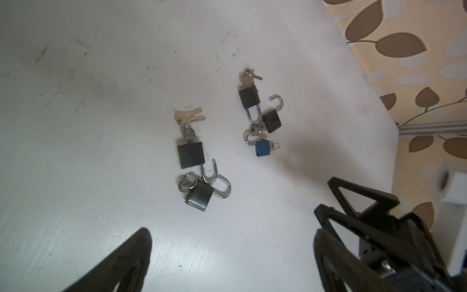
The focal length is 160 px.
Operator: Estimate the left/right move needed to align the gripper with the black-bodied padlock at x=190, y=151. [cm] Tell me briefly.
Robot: 5.3 cm to the left, more or less.
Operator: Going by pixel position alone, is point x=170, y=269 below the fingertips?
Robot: Yes.
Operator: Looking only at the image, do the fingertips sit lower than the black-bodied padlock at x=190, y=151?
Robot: Yes.
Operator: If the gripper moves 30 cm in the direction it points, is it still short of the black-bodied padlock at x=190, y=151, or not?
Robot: No.
